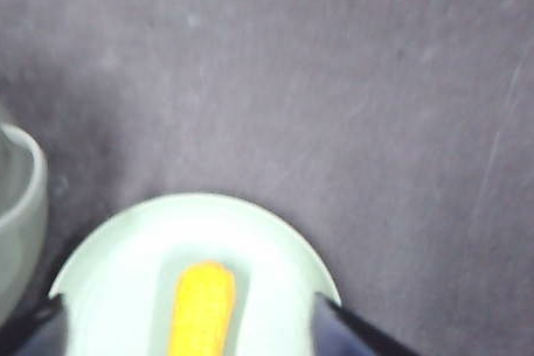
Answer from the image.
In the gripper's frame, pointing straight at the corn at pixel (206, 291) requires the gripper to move down.
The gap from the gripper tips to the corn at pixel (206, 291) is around 20.5 centimetres.
